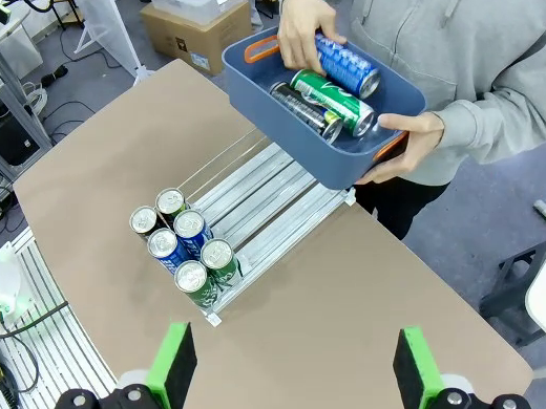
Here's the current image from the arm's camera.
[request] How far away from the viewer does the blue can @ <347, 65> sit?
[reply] It's roughly 53.7 cm from the lens.
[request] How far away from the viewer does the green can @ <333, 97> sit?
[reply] It's roughly 54.2 cm from the lens.
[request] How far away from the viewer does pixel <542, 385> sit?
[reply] It's roughly 128.0 cm from the lens.
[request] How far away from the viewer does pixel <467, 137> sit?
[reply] It's roughly 49.1 cm from the lens.
